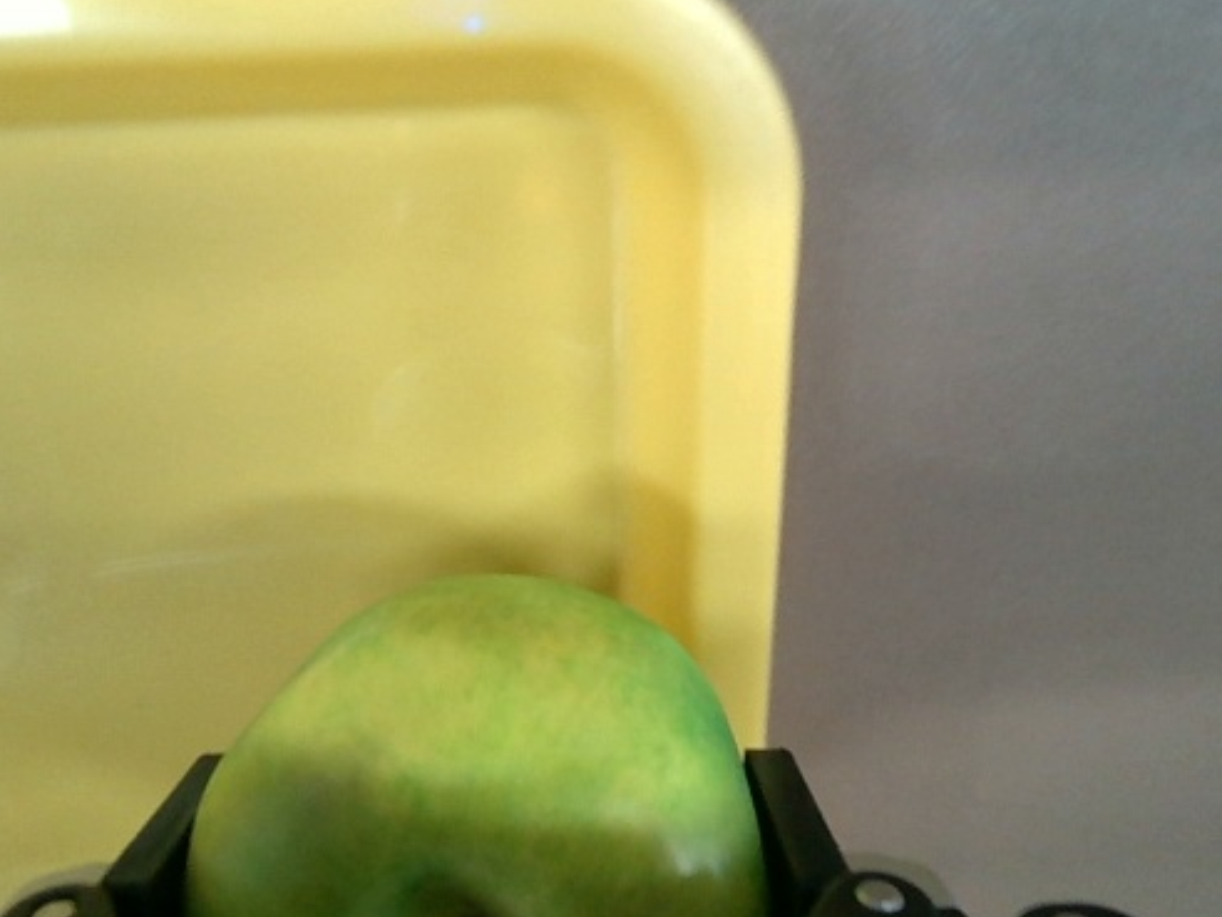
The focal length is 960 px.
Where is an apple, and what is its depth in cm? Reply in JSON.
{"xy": [485, 816], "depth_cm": 11.4}
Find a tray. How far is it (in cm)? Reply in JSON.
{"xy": [224, 289], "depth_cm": 16.5}
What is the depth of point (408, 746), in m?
0.117
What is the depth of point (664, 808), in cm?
11.7
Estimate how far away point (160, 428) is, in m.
0.175
